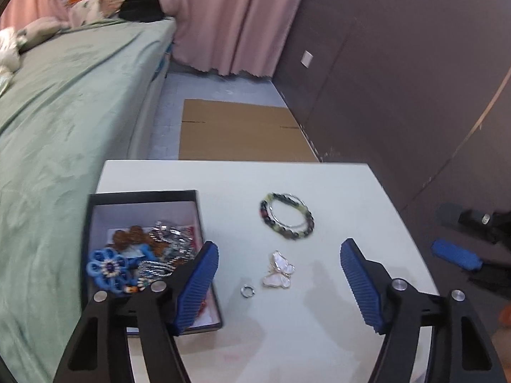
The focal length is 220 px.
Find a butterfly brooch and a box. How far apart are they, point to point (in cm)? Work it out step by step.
Butterfly brooch: at (281, 269), depth ≈ 22.2 cm
Box: at (109, 211), depth ≈ 15.6 cm
Gap across the image ≈ 17.2 cm
Depth gap = 22.2 - 15.6 = 6.6 cm
Distance = √(gap across the image² + depth gap²) = √(17.2² + 6.6²) = 18.4 cm
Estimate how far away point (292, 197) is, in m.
0.296
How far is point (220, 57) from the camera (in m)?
1.323
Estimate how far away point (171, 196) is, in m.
0.175
